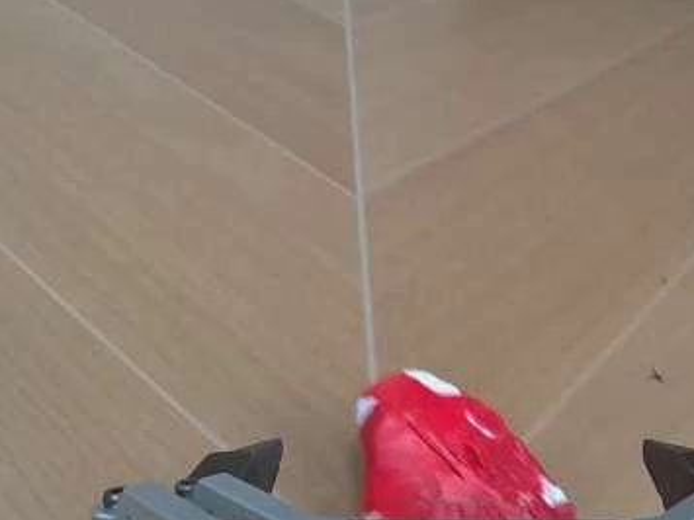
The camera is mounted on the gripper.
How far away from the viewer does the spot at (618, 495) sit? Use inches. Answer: 10 in
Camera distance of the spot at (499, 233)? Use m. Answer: 0.38 m
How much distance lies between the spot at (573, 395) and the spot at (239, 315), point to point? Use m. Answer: 0.14 m
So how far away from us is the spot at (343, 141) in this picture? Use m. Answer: 0.43 m
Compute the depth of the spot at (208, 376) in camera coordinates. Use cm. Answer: 29 cm
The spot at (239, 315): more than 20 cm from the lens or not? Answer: yes
